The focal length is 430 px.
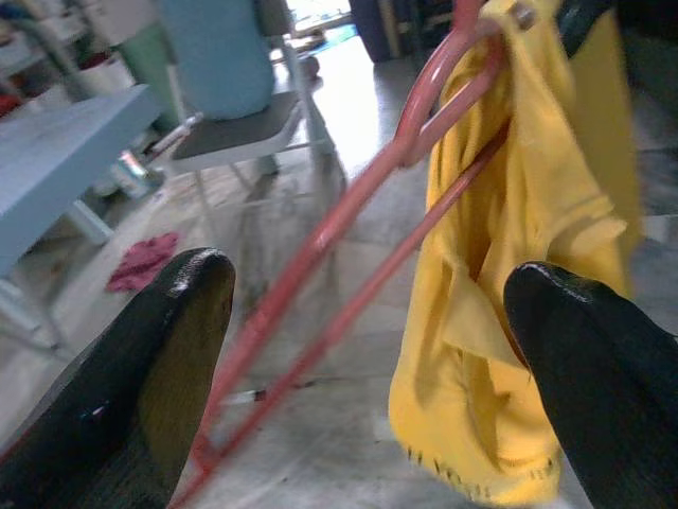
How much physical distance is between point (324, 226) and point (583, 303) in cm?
8.7

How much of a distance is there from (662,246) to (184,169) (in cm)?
123.7

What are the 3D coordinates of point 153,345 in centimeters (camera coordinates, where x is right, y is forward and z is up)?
(-2.8, 6.5, -1.4)

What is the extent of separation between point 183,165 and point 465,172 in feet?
3.63

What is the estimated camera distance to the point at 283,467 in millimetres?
897

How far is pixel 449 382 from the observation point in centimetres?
29.3

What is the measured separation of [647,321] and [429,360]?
0.23m

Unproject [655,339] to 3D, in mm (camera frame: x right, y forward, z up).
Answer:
(49, 67, -14)

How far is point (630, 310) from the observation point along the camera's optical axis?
74mm

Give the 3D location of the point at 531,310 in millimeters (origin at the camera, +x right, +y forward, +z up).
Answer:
(41, 93, -13)

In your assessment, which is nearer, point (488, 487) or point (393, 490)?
point (488, 487)

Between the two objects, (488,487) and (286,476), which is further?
(286,476)

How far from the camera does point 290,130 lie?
114.2 centimetres

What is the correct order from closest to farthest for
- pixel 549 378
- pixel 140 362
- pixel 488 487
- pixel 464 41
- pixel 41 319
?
1. pixel 140 362
2. pixel 549 378
3. pixel 464 41
4. pixel 488 487
5. pixel 41 319

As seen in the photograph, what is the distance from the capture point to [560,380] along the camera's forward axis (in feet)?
0.27

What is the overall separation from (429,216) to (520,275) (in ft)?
0.41

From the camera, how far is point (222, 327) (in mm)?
98

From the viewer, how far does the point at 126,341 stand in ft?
0.21

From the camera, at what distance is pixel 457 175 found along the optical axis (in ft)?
0.72

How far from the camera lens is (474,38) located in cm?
14.7

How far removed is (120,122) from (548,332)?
625mm

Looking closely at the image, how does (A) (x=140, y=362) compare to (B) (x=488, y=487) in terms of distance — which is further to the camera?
(B) (x=488, y=487)

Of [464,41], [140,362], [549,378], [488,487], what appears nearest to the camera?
[140,362]
